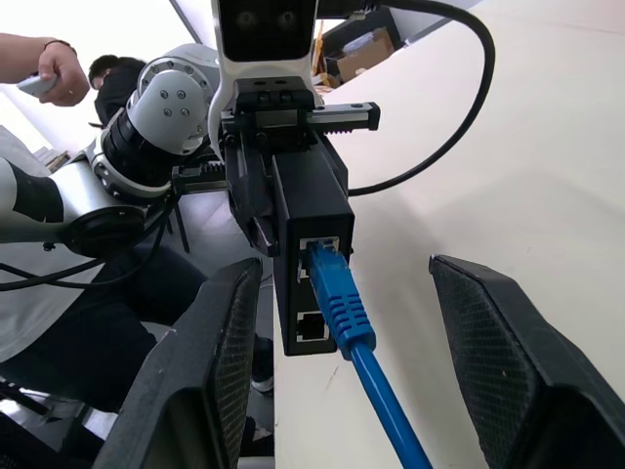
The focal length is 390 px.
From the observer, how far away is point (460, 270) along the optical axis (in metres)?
0.088

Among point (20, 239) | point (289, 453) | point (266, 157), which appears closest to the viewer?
point (266, 157)

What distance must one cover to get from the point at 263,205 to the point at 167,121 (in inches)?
6.18

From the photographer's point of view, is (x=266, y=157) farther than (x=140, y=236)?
No

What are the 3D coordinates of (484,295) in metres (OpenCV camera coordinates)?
(0.034, 0.012, 0.074)

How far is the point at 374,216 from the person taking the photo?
1.055ft

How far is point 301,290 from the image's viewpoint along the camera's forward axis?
0.422 ft

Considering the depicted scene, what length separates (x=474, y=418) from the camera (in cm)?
7.8

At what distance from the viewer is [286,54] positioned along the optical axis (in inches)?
6.75

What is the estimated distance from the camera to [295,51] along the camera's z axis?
0.559 ft

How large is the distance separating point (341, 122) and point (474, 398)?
0.440ft

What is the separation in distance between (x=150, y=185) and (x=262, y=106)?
0.574 feet

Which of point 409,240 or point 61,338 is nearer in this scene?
point 409,240

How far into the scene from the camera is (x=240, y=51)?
166mm

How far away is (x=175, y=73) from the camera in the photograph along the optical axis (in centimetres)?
24.0

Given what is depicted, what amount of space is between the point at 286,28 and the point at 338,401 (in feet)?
0.625

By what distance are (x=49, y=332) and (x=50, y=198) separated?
0.524m

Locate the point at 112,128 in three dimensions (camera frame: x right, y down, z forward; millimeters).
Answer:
(-140, -76, 274)

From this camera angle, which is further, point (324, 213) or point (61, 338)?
point (61, 338)

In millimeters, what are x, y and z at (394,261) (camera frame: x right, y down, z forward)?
(62, 20, 277)

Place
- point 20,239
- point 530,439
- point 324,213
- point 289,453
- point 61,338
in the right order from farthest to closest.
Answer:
1. point 61,338
2. point 20,239
3. point 289,453
4. point 324,213
5. point 530,439

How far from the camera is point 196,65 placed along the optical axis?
244 millimetres
